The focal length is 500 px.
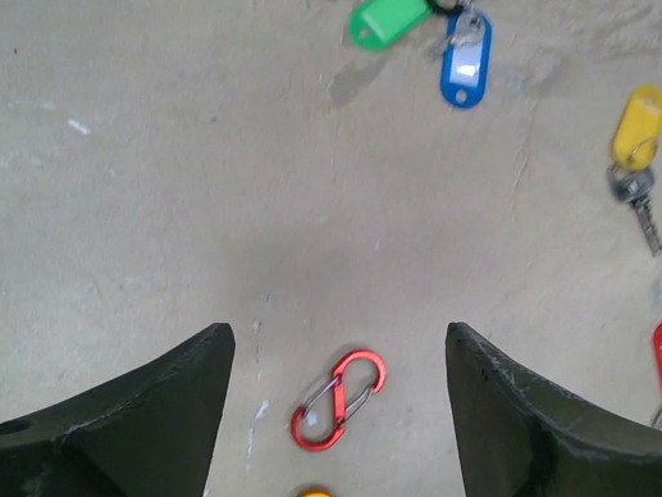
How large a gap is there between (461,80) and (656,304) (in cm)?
15.5

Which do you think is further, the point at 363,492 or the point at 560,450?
the point at 363,492

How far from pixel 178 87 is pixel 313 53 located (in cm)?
6.1

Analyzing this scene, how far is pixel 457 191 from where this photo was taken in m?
0.234

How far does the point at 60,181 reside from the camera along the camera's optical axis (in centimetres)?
21.0

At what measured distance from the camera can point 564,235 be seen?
24.2 centimetres

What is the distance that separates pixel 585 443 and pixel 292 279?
17.0 cm

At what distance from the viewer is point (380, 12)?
22.8 centimetres

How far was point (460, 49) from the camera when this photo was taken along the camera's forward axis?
0.766ft

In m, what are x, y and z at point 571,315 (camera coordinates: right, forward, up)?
(0.121, 0.241, -0.034)

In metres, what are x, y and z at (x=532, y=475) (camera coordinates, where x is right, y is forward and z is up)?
(0.030, 0.071, -0.034)

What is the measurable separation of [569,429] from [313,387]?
6.43 inches

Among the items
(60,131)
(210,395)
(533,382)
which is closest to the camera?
(533,382)

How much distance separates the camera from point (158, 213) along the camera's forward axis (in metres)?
0.215

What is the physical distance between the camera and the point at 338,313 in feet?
0.737

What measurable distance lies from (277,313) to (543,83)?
17.2 centimetres

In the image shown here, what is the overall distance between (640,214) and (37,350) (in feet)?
0.946

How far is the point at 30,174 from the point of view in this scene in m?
0.209

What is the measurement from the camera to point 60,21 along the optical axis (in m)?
0.212

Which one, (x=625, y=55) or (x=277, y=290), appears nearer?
(x=277, y=290)

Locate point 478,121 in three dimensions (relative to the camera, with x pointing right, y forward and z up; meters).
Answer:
(0.072, 0.237, 0.062)

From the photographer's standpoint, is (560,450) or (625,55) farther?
(625,55)

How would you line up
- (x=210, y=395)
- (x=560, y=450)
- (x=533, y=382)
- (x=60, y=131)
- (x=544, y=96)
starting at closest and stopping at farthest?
(x=560, y=450) < (x=533, y=382) < (x=210, y=395) < (x=60, y=131) < (x=544, y=96)
